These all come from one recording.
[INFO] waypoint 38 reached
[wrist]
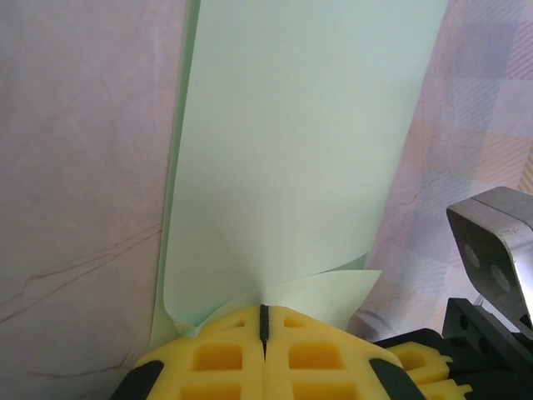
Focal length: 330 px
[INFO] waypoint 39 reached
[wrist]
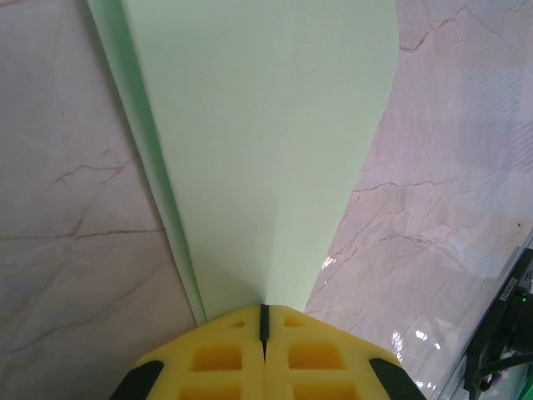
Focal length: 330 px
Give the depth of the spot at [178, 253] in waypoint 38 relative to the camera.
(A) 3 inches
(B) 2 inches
(A)
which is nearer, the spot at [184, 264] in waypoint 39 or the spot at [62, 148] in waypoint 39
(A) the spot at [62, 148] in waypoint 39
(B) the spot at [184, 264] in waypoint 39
(A)
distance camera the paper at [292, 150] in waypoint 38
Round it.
3 inches
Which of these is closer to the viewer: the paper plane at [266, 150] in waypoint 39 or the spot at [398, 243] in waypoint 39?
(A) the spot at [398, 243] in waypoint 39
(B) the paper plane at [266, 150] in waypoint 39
(B)
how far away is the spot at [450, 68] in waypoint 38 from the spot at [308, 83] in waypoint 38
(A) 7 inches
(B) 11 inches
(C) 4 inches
(C)
